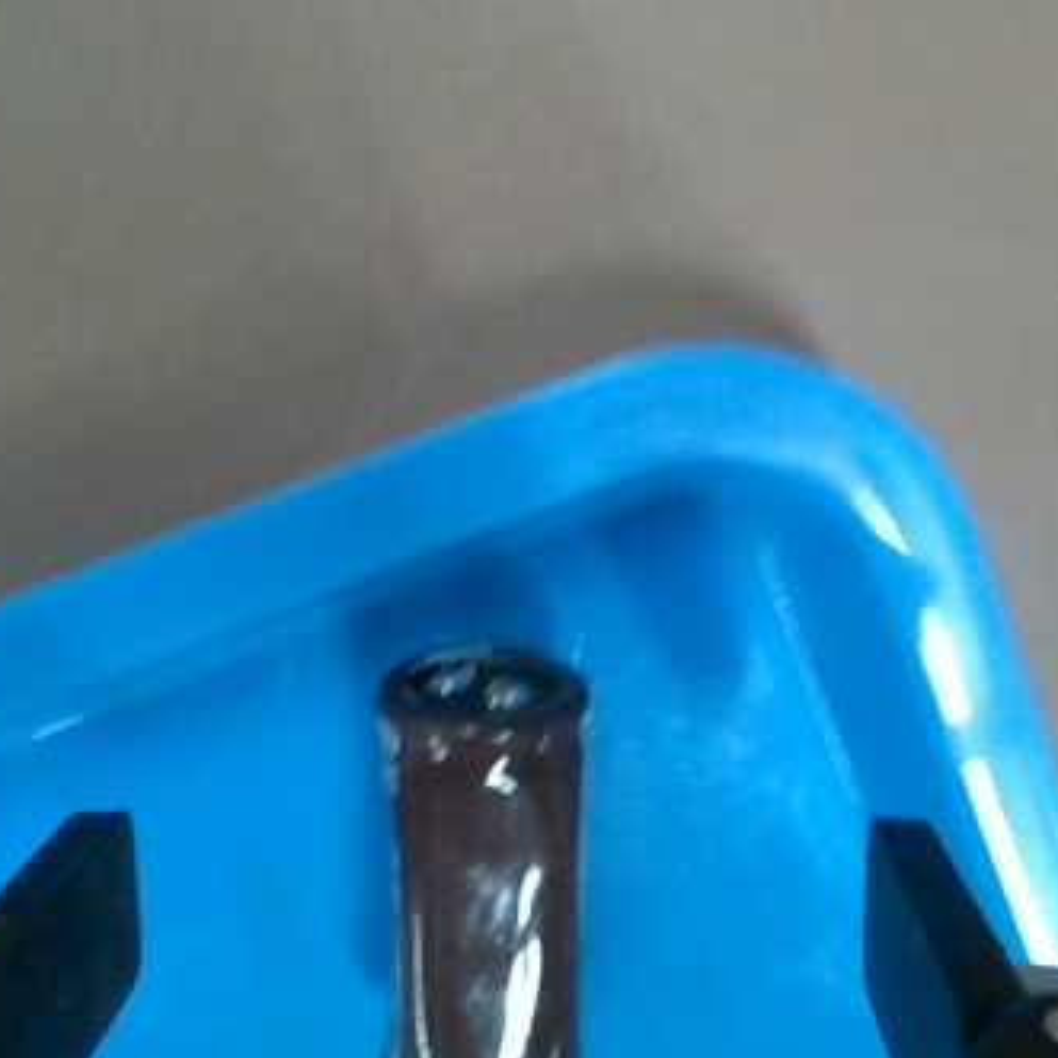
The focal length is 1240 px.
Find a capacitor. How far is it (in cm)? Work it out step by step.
Pixel: (481, 893)
Endpoints: (401, 898), (580, 898)
Apparent size = 580 - 401 = 179 px
Actual size: about 2.4 cm
Depth = focal length * actual size / apparent size = 1240 * 2.4 / 179 = 16.6 cm
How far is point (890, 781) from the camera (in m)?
0.180
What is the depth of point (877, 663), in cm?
16.7
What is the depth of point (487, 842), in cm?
15.9
